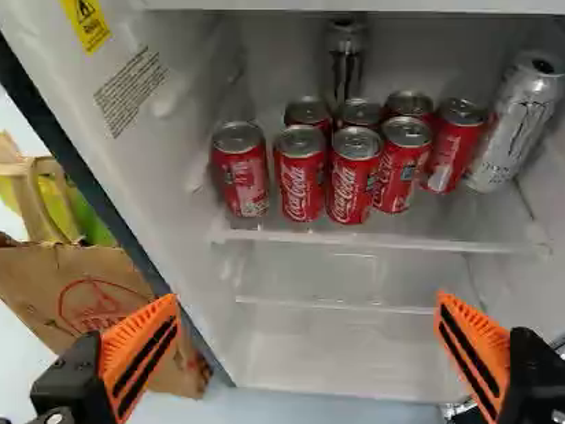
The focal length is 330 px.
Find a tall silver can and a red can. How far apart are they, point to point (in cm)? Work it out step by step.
Tall silver can: at (535, 78), depth ≈ 31.6 cm
Red can: at (237, 142), depth ≈ 33.6 cm
Offset across the image ≈ 29.9 cm
Depth offset = 33.6 - 31.6 = 2.0 cm
Straight-line distance = √(offset across the image² + depth offset²) = √(29.9² + 2.0²) = 30.0 cm
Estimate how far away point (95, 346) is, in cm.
12.6
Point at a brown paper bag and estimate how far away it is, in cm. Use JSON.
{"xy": [69, 291], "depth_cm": 52.3}
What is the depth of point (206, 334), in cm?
42.1
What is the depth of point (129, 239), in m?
0.270
